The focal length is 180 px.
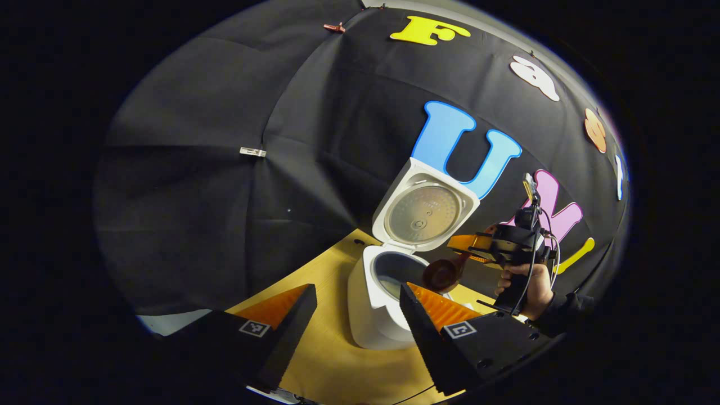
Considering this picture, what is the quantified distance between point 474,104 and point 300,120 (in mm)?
589

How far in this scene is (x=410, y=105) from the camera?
18.26 inches

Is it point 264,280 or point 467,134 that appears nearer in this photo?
point 467,134

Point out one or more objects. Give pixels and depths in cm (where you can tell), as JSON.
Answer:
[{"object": "dark wooden spoon", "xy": [441, 274]}, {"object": "white rice cooker", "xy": [374, 315], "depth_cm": 24.5}]

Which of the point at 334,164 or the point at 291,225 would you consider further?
the point at 291,225

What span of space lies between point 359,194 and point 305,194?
215mm

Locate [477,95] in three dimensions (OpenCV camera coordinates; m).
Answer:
(0.362, -0.393, 0.363)

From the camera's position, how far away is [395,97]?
0.471 meters

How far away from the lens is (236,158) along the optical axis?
0.451 metres

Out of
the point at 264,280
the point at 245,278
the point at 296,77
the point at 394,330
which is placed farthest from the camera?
the point at 264,280

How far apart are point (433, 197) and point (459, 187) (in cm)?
6.9

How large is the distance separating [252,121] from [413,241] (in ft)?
2.119

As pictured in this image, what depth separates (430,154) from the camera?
0.503 metres

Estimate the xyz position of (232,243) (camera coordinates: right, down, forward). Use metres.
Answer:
(-0.493, 0.158, 0.552)

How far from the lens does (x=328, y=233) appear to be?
0.822m

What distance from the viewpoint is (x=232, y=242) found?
1.808ft

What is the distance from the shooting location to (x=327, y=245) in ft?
2.766

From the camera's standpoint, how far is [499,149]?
40.2 cm
